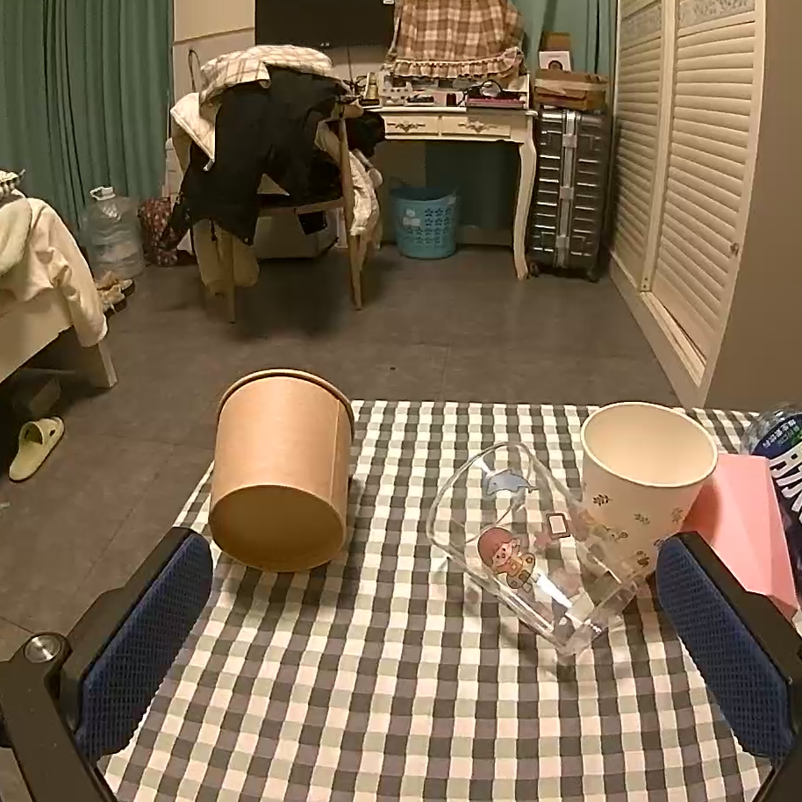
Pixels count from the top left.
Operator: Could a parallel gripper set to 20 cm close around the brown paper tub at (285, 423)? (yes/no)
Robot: Yes
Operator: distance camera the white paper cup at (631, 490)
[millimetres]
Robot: The camera is 229 mm from the white paper cup at (631, 490).
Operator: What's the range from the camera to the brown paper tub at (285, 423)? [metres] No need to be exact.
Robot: Its depth is about 0.27 m.
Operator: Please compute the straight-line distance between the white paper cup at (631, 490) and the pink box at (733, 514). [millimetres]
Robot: That's roughly 64 mm.
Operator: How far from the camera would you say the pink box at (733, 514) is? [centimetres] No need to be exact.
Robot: Looks like 23 cm.
